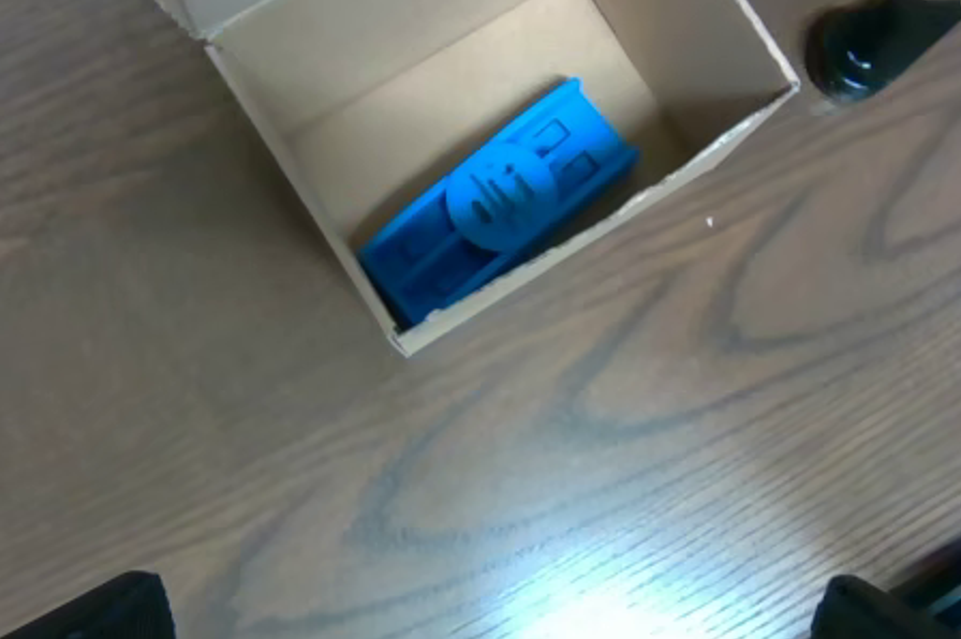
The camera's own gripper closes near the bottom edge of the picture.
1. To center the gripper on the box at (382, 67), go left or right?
Left
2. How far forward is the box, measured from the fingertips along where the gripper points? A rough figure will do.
32 cm
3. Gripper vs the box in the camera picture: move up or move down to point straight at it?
Up
